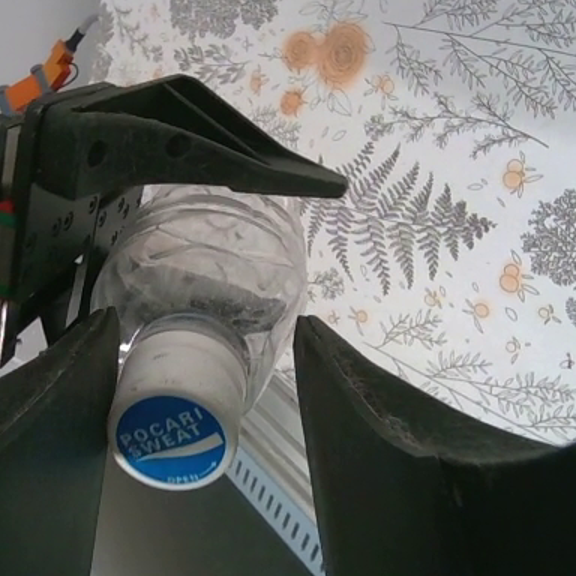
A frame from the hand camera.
[request] Want the bottle cap at (182, 390) closer to the image centre? Push it from which side, right or left? Return JSON.
[reply] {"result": "left"}
[request] In a per-half count of items, which half's total, left or right, does the bottle cap at (182, 390) not add to? Return JSON.
[reply] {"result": "right"}
